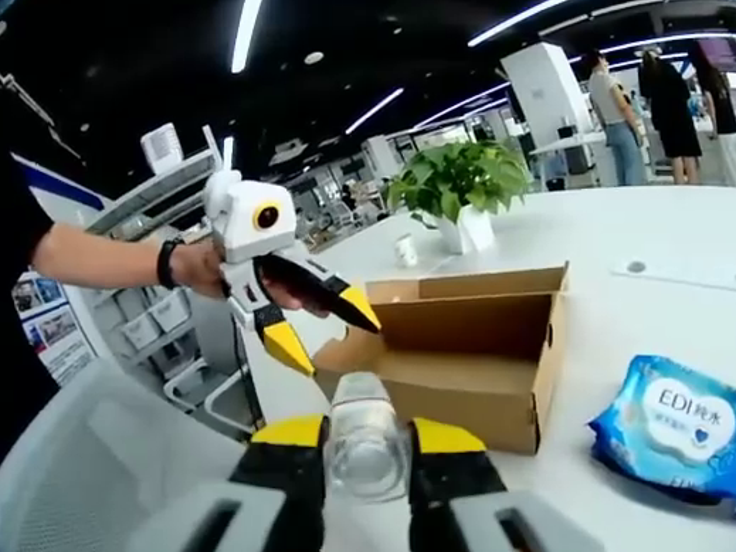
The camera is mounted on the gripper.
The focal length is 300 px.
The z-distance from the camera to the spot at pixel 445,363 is 0.399 metres.
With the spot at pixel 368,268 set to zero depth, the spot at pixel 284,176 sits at 4.700 metres.
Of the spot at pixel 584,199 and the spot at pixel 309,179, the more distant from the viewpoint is the spot at pixel 309,179.
